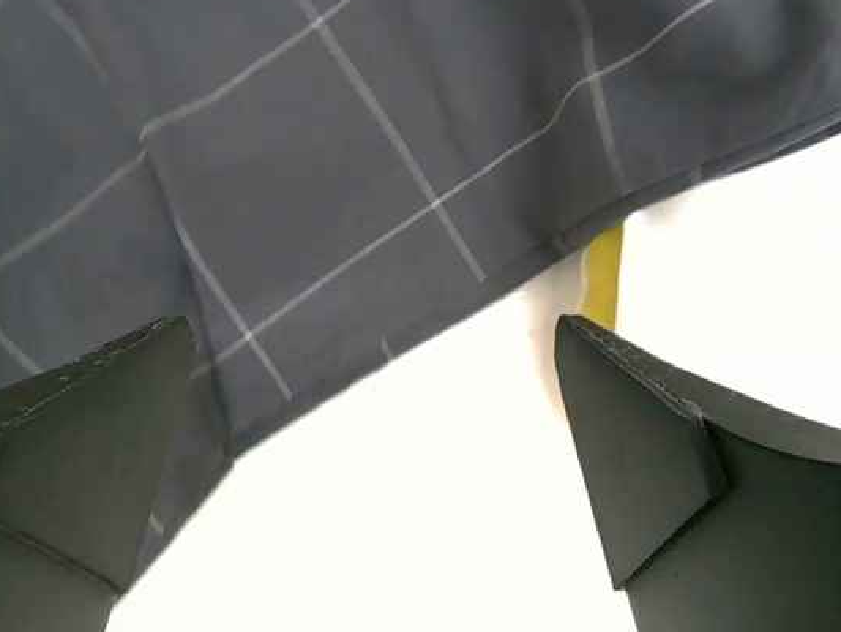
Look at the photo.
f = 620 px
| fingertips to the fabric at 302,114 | 5.4in |
